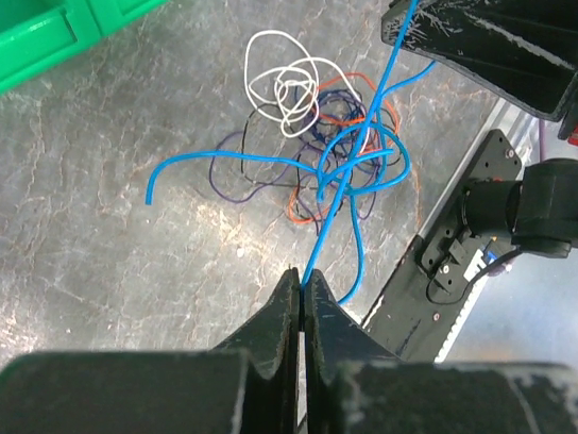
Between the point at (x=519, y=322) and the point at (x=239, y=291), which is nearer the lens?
the point at (x=239, y=291)
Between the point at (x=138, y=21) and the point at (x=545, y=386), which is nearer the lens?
the point at (x=545, y=386)
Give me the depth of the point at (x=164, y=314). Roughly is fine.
about 324 mm
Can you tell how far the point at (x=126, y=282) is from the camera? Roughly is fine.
about 310 mm
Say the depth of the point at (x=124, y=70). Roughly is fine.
about 304 mm
